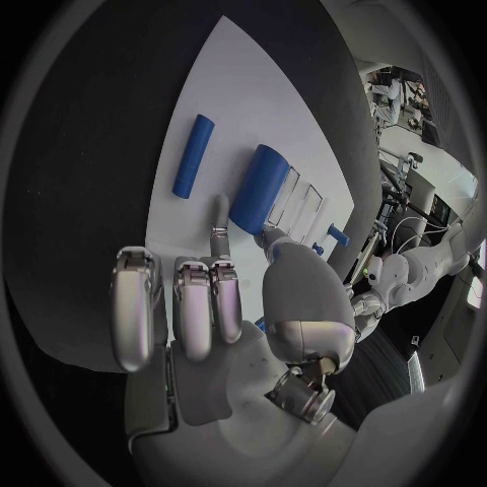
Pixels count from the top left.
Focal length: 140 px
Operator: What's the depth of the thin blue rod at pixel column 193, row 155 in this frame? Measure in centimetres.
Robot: 8.5 centimetres
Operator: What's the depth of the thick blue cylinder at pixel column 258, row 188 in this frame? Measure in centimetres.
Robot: 10.9 centimetres
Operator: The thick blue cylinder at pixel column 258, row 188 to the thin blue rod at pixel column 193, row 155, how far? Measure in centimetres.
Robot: 5.5 centimetres
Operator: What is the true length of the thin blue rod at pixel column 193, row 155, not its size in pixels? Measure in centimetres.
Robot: 5.0 centimetres
